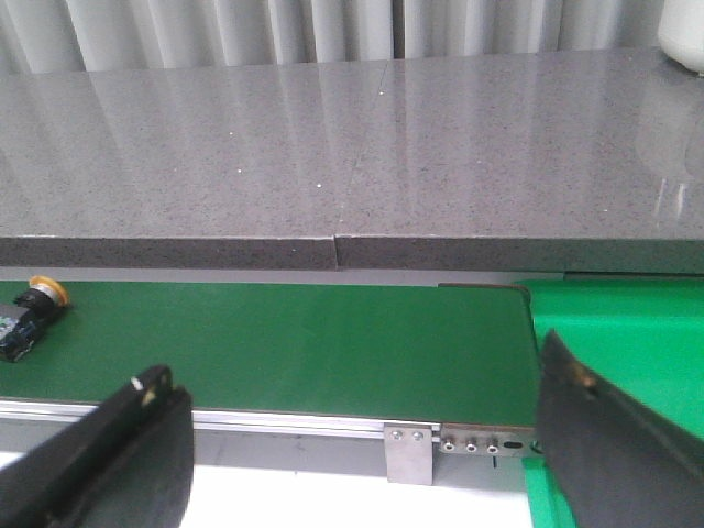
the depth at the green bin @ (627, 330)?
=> 52.5 cm.
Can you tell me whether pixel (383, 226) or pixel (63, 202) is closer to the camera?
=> Pixel (383, 226).
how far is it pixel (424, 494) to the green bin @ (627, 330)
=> 26.4 cm.
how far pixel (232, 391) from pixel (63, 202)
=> 37.6 cm.
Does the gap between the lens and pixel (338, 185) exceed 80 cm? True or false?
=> False.
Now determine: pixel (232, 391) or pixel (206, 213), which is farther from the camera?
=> Pixel (206, 213).
